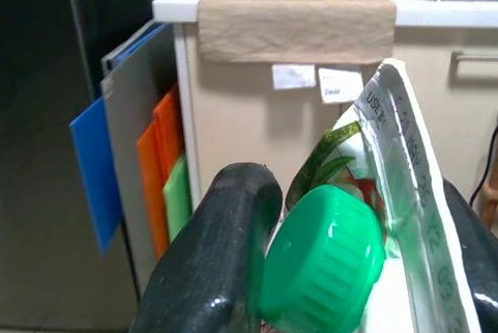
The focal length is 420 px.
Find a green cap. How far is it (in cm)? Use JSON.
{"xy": [324, 258], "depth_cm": 7.3}
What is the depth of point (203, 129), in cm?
81.5
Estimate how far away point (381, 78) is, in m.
0.092
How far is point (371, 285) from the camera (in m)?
0.076
